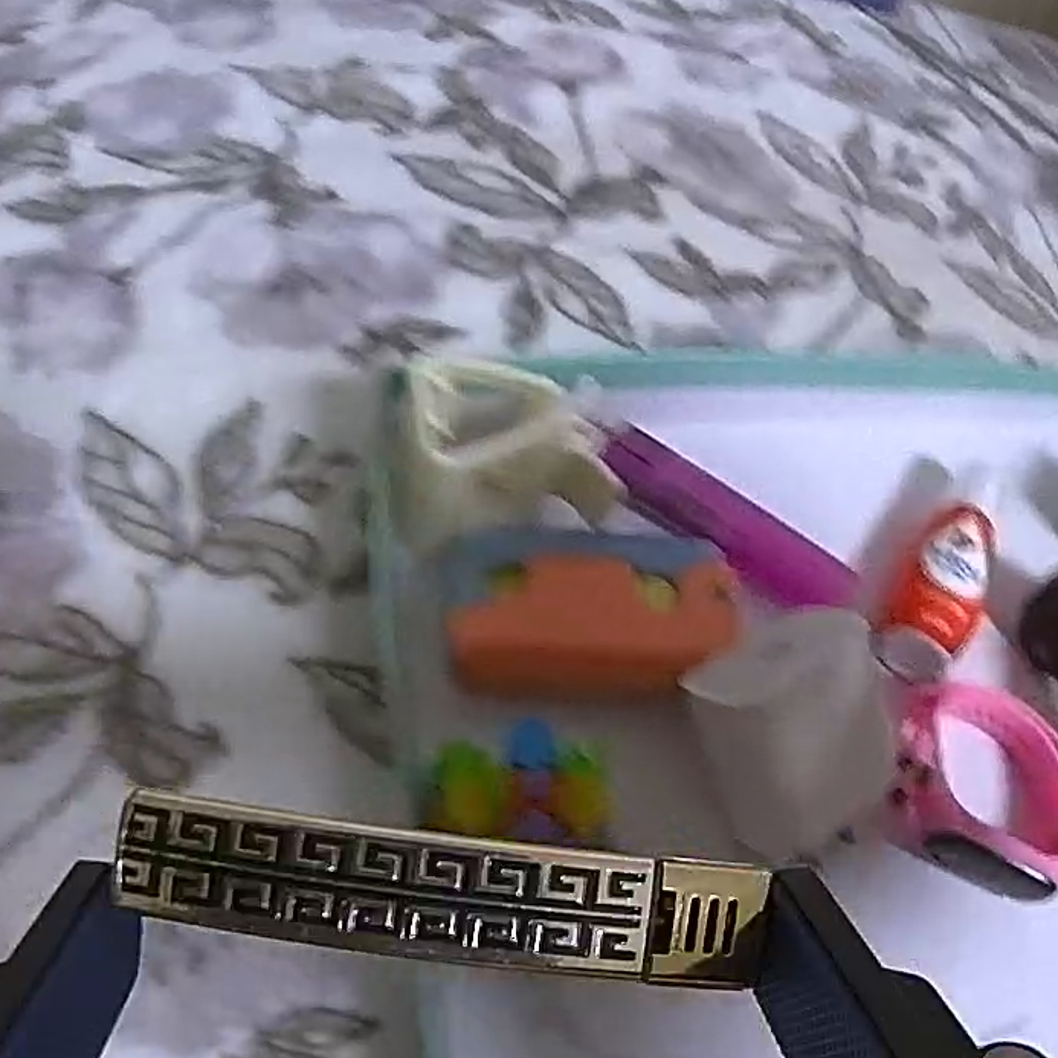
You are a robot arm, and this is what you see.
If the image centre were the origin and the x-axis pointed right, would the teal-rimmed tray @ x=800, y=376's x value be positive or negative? positive
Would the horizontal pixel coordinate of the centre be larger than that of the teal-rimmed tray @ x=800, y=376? no
